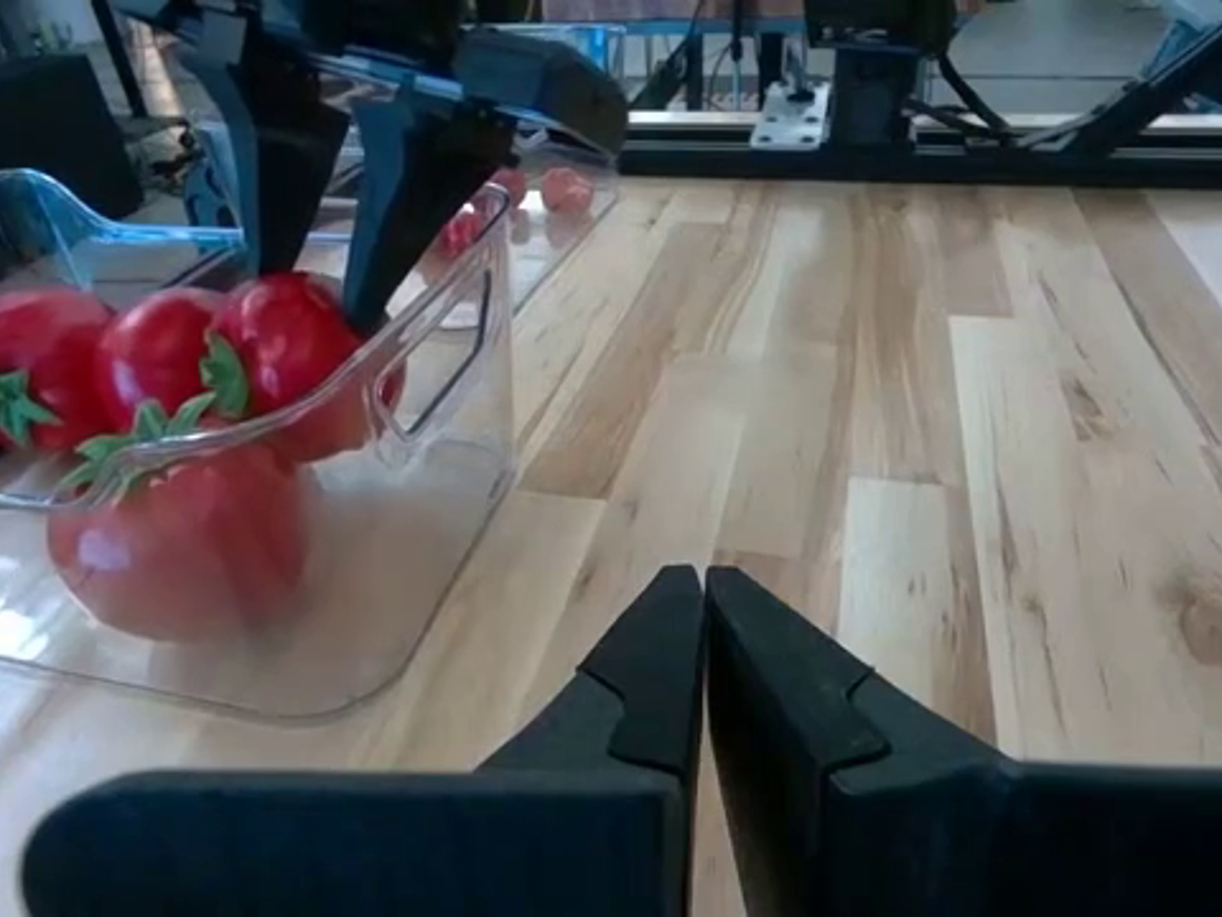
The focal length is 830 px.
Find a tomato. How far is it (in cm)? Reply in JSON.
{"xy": [24, 347], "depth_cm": 31.6}
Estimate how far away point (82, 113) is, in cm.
308.0
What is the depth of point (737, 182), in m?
0.592
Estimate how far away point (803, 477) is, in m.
0.316
